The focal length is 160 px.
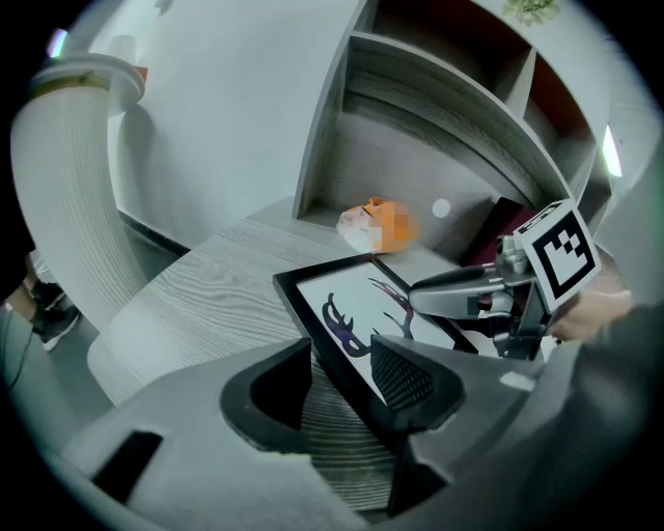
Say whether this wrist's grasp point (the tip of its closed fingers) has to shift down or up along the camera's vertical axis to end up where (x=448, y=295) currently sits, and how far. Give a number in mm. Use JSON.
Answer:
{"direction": "up", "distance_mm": 23}

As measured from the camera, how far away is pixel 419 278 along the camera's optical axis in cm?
25.2

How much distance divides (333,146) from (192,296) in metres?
0.374

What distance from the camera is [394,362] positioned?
69 millimetres

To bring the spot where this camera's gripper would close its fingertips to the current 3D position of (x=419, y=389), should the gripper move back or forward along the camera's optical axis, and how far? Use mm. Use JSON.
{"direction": "back", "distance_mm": 62}

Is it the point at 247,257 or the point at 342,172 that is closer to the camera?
the point at 247,257

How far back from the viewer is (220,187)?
397mm

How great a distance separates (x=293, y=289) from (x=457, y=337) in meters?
0.197

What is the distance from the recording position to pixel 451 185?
0.994ft

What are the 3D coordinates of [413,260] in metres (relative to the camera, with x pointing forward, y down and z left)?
(0.299, -0.007, -0.158)

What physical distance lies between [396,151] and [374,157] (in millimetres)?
53

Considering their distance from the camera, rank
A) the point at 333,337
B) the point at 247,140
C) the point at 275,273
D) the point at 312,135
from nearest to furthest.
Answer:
the point at 333,337, the point at 275,273, the point at 312,135, the point at 247,140

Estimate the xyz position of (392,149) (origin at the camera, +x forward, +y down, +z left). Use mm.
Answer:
(290, -254, -126)

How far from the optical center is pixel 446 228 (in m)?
0.363

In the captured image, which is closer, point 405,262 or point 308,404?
point 308,404

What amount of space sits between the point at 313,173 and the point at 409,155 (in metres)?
0.219

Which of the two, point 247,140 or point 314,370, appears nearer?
point 314,370

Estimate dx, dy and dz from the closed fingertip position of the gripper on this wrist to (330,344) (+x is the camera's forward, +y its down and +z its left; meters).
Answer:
(0.002, 0.009, 0.012)

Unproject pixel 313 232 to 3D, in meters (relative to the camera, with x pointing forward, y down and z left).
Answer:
(0.260, -0.054, 0.037)

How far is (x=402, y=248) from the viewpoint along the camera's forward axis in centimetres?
28.8

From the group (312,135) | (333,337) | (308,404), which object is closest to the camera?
(308,404)

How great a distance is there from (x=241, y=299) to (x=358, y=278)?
128mm

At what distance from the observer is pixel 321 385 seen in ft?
0.304

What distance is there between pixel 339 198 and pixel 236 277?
12.24 inches

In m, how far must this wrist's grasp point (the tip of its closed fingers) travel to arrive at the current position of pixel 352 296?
0.055

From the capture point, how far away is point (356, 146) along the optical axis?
0.298 meters

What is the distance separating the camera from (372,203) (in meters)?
0.257
